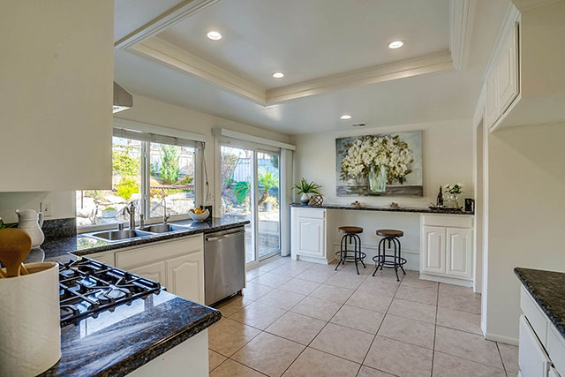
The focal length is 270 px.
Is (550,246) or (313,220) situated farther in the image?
(313,220)

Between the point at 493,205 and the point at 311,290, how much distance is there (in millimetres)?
2170

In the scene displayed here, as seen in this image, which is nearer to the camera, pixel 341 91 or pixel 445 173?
pixel 341 91

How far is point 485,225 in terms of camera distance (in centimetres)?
241

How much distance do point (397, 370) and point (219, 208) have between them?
2.74 m

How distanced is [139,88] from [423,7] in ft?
8.19

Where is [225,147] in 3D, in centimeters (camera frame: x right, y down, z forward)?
(-83, -61, 400)

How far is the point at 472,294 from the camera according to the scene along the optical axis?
11.0 feet

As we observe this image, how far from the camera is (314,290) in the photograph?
3.46 m

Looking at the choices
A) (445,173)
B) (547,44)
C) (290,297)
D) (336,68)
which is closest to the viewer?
(547,44)

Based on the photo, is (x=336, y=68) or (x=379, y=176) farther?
(x=379, y=176)

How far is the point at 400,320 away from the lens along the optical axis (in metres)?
2.70

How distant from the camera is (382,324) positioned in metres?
2.63

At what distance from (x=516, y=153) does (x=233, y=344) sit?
2756 millimetres

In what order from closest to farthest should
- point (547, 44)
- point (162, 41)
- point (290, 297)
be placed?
point (547, 44)
point (162, 41)
point (290, 297)

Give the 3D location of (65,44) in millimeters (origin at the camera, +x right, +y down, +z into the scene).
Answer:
(-535, -355, 677)

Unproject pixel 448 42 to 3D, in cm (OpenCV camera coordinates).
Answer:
(126, -110, 208)

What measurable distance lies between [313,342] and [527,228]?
76.1 inches

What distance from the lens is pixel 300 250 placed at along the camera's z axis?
4812mm

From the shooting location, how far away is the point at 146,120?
2977 mm

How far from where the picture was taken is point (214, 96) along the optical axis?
291 centimetres

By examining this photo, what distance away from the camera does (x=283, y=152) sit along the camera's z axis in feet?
16.7

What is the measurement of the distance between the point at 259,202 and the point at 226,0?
338 centimetres
